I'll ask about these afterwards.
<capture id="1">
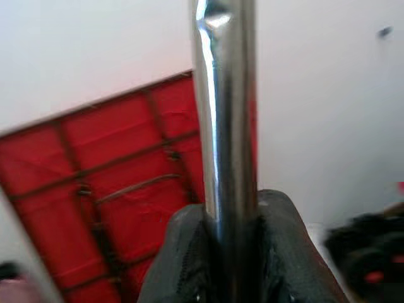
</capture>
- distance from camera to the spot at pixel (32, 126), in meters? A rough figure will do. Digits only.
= 0.93
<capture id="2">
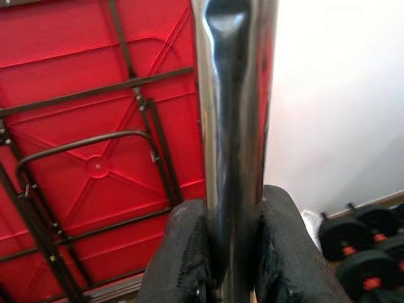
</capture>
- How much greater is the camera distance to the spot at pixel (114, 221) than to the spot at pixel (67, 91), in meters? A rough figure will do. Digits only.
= 0.16
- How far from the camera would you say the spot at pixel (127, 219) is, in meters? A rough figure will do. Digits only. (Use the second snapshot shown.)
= 0.82
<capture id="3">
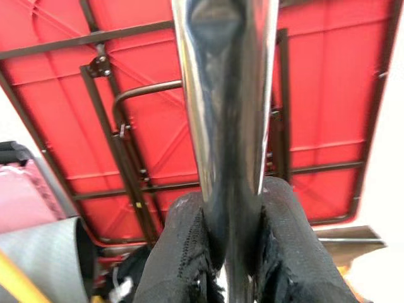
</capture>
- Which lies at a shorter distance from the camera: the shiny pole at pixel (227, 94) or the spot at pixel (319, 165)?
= shiny pole at pixel (227, 94)
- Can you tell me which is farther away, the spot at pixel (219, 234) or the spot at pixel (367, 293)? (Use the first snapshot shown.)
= spot at pixel (367, 293)
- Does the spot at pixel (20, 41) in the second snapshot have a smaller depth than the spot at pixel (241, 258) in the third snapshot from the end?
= no
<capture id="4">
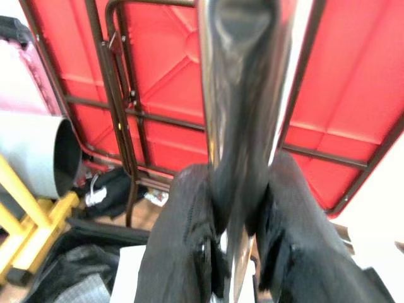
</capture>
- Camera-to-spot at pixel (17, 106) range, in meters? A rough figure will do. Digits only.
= 0.84
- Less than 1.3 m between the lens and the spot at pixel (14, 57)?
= yes
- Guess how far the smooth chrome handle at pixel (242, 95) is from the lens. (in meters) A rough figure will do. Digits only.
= 0.06
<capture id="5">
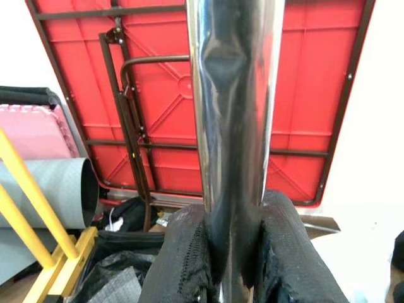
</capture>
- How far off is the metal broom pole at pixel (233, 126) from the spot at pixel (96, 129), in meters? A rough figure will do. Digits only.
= 0.94
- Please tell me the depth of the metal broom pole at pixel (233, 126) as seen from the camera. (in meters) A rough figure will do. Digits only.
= 0.06
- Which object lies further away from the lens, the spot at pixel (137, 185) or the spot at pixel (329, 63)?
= spot at pixel (137, 185)
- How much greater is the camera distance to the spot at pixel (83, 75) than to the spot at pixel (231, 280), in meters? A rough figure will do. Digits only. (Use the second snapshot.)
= 0.57
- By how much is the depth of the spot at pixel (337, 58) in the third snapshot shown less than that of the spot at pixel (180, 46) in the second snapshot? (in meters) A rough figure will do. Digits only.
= 0.11
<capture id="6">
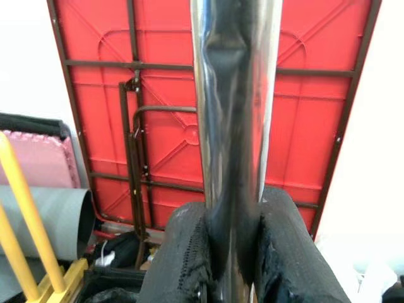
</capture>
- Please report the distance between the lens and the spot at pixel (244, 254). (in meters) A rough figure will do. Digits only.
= 0.08
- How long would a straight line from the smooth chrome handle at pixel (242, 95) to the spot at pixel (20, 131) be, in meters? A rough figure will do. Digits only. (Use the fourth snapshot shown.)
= 0.85
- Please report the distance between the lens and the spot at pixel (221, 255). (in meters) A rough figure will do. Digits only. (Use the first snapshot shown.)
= 0.07
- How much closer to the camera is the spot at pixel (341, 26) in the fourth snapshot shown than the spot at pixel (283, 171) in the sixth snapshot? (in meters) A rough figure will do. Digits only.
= 0.37
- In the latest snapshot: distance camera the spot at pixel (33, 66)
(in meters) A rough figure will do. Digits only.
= 0.93
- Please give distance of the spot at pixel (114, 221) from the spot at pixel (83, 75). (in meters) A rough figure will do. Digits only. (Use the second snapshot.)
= 0.45
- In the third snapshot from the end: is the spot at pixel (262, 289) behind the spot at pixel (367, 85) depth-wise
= no
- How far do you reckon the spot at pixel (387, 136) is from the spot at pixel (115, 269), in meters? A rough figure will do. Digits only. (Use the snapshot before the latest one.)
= 0.89
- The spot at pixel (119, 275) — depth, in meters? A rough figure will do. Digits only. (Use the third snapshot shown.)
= 0.91
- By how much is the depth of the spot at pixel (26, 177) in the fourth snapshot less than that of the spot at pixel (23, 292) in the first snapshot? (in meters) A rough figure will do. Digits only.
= 0.24
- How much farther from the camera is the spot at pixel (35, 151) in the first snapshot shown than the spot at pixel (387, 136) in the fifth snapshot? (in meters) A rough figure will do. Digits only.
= 0.16
